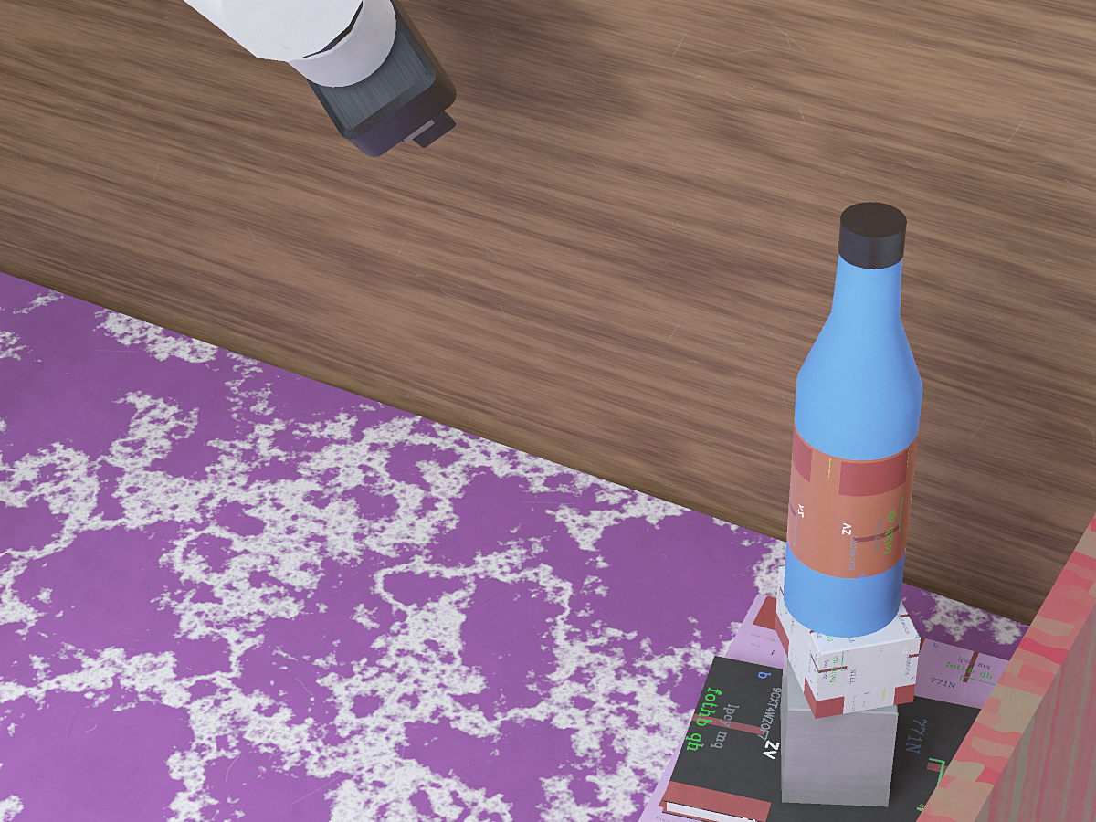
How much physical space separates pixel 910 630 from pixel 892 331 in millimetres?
178

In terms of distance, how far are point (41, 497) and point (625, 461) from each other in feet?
1.239

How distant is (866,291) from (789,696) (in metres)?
0.250

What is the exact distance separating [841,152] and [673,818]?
37.4 centimetres

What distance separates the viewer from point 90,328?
1.608 metres

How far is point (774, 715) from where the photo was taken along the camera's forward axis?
1264 mm

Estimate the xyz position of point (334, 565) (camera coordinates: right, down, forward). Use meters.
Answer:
(-0.132, 0.096, 1.401)

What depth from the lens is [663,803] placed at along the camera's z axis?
1227 mm

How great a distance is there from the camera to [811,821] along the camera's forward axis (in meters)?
1.202

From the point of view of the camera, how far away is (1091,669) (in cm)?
103.7

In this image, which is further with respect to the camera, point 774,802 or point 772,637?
point 772,637

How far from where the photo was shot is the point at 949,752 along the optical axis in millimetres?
1240

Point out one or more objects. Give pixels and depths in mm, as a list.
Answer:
- bottle (855, 440): 1066 mm

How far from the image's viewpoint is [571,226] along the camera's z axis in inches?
53.91

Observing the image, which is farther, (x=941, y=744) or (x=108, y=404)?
(x=108, y=404)

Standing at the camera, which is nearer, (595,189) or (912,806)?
(912,806)

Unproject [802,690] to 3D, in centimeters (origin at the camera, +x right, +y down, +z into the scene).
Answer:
(13.3, 14.6, 117.9)

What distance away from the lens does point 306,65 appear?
3.650ft
